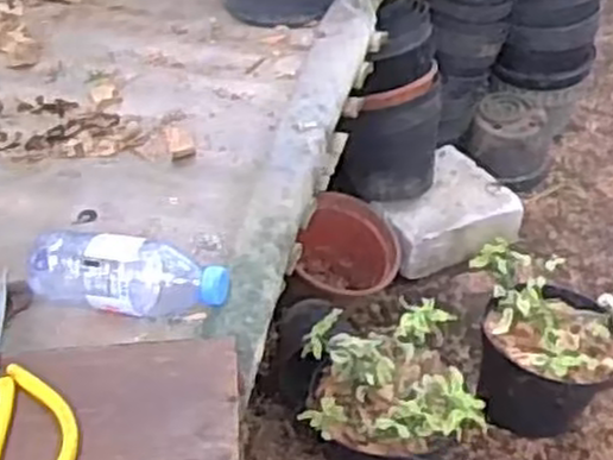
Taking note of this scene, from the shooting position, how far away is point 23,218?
743mm

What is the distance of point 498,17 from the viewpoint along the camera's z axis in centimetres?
142.2

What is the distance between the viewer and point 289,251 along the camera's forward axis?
695 mm

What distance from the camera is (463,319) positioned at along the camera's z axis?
50.51 inches

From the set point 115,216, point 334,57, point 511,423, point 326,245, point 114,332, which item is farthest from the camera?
point 326,245

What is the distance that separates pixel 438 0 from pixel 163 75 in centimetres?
57.1

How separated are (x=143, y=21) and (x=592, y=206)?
0.805 meters

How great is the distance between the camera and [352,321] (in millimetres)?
1281

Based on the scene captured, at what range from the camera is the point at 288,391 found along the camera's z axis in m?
1.095

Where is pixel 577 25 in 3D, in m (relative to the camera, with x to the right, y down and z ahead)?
(0.420, -0.315, 1.498)

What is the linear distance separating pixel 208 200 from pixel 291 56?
244 mm

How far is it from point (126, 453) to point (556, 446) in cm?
73.5

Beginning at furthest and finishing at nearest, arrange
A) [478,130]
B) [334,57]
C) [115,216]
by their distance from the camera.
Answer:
[478,130]
[334,57]
[115,216]

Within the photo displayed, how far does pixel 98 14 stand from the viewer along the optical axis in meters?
1.087

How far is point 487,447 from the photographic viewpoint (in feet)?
3.638

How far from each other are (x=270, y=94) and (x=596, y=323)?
0.495 metres

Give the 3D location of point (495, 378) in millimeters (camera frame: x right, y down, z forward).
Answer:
(222, 175, 1091)

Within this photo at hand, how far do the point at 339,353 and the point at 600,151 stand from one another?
810mm

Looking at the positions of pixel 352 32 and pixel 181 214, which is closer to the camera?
pixel 181 214

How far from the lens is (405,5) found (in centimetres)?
127.6

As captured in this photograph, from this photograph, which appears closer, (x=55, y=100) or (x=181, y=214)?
(x=181, y=214)

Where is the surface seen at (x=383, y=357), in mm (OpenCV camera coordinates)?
(84, 141, 1020)
